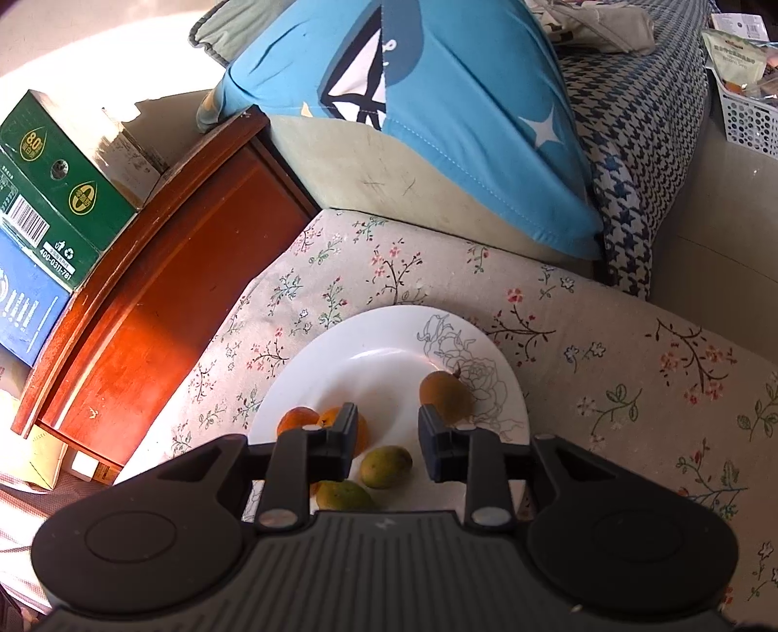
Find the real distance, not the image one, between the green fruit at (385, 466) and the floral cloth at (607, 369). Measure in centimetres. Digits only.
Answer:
13.0
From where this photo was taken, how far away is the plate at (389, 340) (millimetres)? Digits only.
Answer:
246
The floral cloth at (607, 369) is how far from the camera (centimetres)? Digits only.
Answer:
16.5
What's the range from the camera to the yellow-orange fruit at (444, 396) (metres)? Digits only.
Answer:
0.186
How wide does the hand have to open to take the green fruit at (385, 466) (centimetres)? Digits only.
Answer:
2.9
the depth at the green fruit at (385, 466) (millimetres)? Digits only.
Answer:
185
